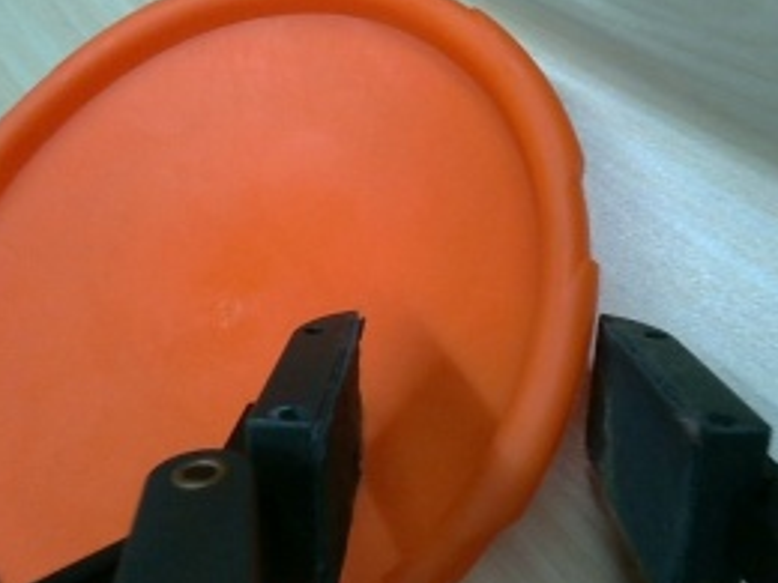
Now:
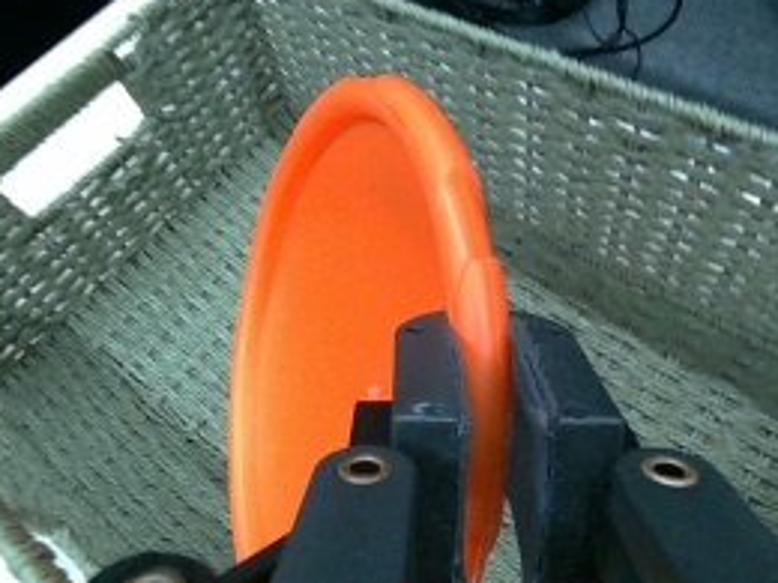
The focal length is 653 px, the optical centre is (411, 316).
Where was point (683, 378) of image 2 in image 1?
out of view
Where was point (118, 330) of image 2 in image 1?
out of view
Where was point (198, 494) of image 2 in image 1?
out of view
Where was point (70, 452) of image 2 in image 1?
out of view
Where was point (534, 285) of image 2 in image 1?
out of view
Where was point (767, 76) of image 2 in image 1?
out of view
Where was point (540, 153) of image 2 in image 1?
out of view
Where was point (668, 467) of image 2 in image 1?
on the gripper
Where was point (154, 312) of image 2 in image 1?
out of view
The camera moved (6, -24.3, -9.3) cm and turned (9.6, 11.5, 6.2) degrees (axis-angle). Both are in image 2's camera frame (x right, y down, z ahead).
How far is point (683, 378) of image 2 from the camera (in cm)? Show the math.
Match in image 1: out of view, so can't triangulate
Depth by eye ≈ 30.7 cm
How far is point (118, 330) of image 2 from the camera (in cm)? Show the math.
Match in image 1: out of view, so can't triangulate
Depth by eye ≈ 36.9 cm
